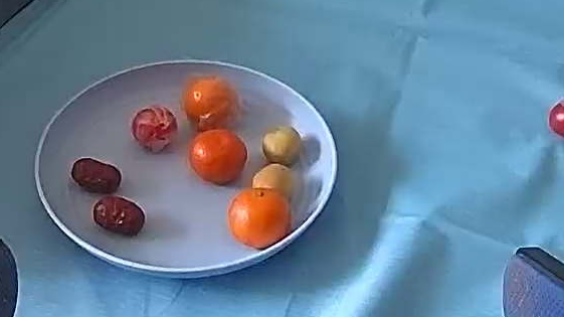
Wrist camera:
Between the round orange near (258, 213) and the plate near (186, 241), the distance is 5.2 centimetres.
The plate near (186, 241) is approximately 20.1 centimetres in width.
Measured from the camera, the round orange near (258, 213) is 45.2 centimetres away.
